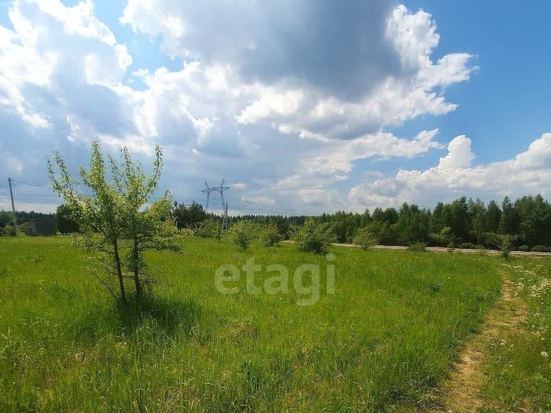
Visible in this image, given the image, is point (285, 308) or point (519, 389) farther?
point (285, 308)

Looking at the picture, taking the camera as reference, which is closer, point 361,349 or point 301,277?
point 361,349

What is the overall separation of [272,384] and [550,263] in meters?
31.0

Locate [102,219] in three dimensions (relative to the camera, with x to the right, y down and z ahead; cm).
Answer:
(-379, 31, 545)

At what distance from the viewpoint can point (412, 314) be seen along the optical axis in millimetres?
6638

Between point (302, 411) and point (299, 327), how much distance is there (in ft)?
7.55

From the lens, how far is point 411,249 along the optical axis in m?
32.2

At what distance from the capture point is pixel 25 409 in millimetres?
3031

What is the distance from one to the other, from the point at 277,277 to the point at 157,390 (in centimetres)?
749

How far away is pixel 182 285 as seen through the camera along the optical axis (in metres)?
8.34

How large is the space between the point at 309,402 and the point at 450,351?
11.3 feet

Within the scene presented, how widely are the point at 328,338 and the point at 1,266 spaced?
40.9 feet

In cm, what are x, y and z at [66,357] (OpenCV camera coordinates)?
(-330, 240, 392)

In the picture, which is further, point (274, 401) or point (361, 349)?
point (361, 349)

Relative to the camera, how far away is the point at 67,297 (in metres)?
6.32

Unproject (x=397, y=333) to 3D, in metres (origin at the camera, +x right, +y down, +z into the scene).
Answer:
(2.67, 2.81, 5.44)

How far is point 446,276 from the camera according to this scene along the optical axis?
1245cm

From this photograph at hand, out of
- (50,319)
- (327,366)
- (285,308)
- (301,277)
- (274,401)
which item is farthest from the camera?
(301,277)

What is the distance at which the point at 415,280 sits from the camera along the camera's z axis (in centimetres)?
1113

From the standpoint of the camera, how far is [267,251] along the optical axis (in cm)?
1990

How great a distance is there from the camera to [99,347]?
165 inches

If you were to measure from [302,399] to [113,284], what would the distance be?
6262 mm

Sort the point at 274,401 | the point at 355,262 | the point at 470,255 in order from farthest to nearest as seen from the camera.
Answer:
1. the point at 470,255
2. the point at 355,262
3. the point at 274,401
